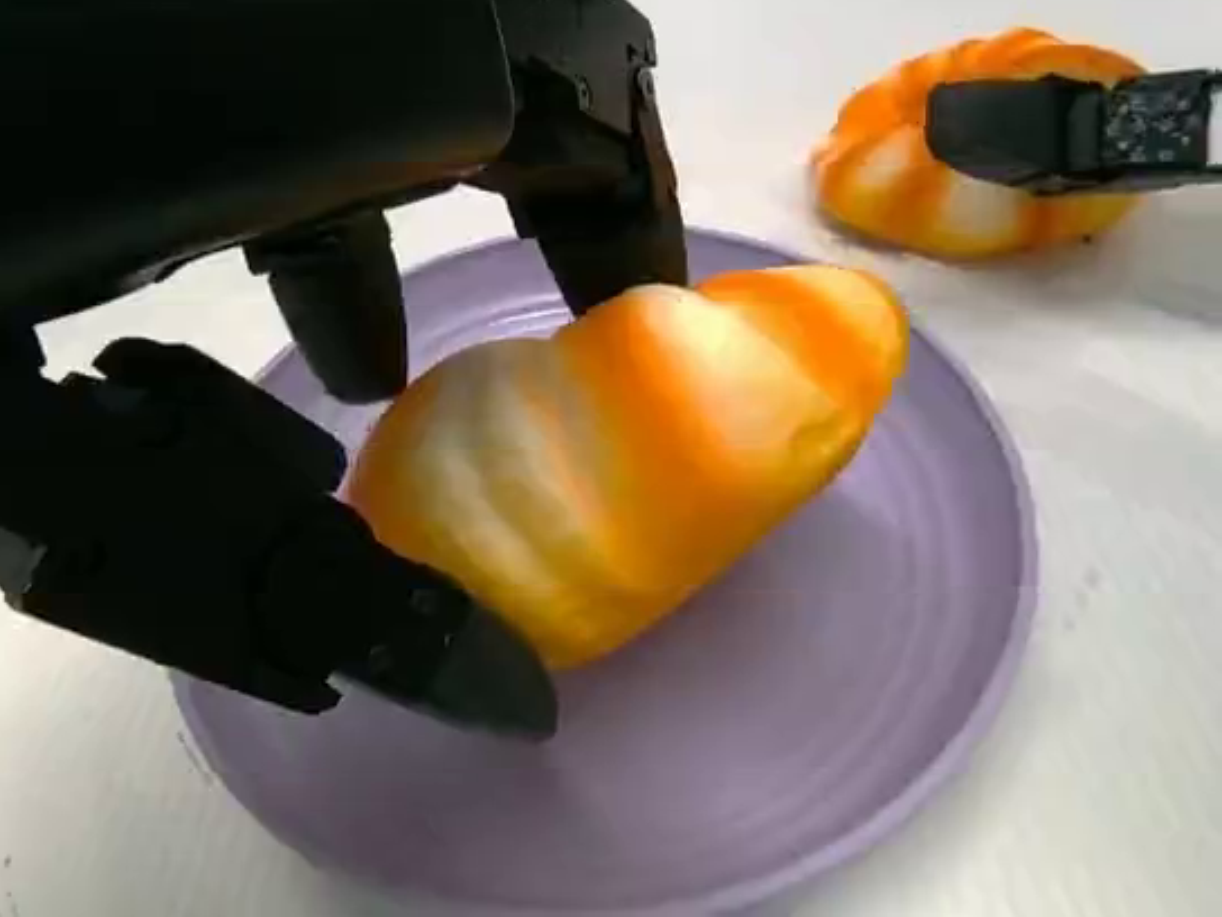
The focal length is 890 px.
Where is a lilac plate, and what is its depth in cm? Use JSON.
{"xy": [776, 727], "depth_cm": 18.3}
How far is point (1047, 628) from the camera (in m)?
0.192
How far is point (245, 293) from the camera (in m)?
0.330
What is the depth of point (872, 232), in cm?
28.5
